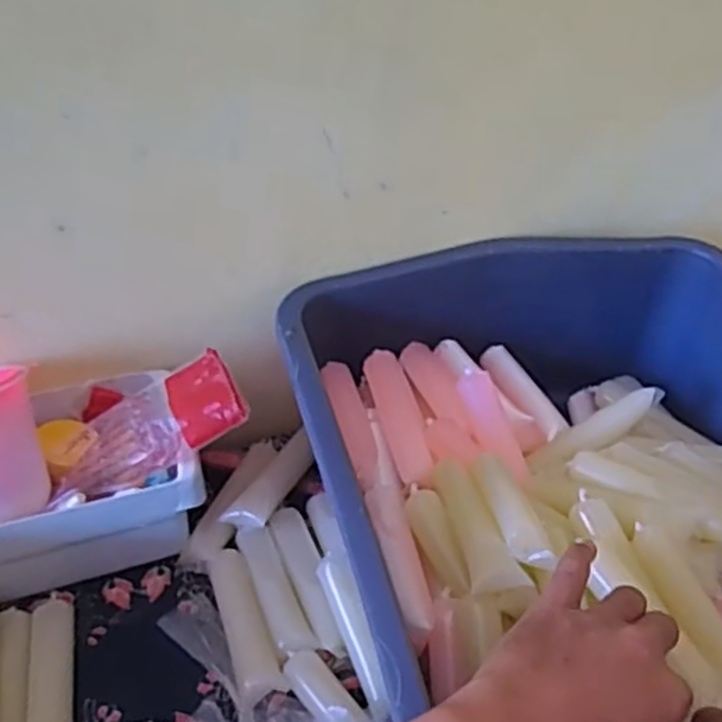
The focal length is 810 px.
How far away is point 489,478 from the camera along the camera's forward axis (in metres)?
0.509

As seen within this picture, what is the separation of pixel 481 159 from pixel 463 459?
0.735 feet

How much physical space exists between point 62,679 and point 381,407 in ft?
0.886

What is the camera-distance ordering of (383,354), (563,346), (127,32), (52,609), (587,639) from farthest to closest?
(563,346)
(383,354)
(52,609)
(127,32)
(587,639)

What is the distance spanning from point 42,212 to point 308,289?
178 mm

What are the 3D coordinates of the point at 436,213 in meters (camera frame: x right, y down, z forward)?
(0.058, -0.107, 0.605)

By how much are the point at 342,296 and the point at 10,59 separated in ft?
0.820

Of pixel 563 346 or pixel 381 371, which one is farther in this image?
pixel 563 346

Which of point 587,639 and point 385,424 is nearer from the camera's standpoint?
point 587,639

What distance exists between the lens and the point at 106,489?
1.741 feet

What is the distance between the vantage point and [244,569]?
554 millimetres

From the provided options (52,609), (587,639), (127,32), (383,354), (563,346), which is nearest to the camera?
(587,639)

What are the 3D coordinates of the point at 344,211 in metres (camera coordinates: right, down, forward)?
(-0.010, -0.103, 0.573)

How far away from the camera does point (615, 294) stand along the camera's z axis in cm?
65.0

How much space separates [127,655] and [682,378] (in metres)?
0.467

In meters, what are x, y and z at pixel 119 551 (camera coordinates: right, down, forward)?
(-0.163, 0.131, 0.550)

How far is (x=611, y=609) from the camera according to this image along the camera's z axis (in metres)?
0.384

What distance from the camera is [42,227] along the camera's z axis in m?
0.518

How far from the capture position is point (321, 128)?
0.540 meters

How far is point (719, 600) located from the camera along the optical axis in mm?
482

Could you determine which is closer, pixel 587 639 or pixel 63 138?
pixel 587 639

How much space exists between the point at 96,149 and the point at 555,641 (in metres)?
0.375

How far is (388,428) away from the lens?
22.17 inches
